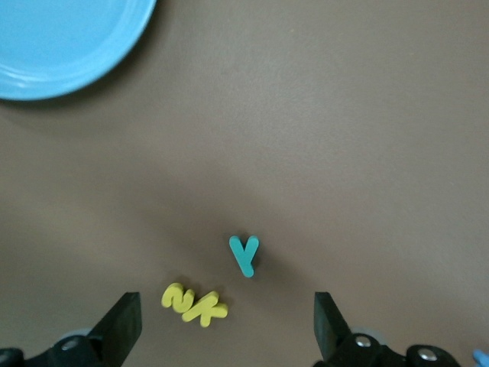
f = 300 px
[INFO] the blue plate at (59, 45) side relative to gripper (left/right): left
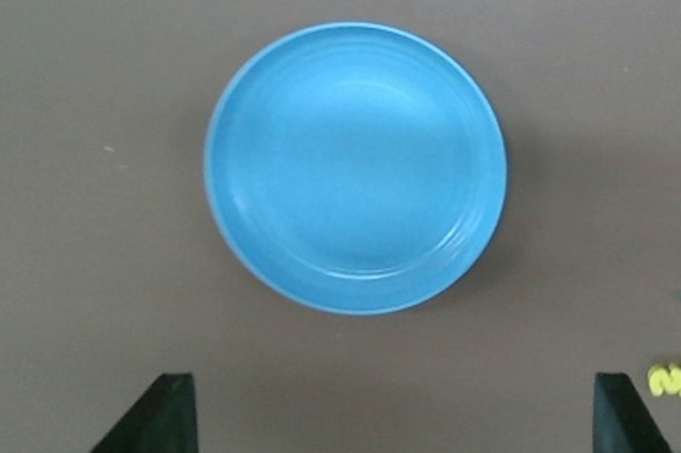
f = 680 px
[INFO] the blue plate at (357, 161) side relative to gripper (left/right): left
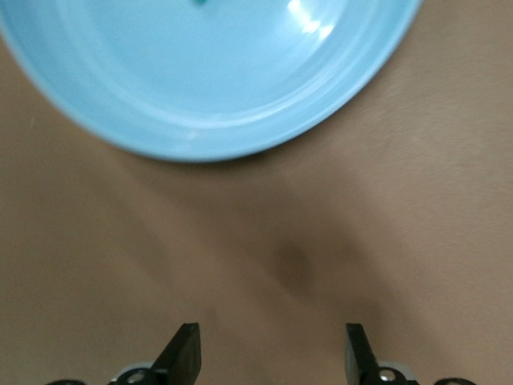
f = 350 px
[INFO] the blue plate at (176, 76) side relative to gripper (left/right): left
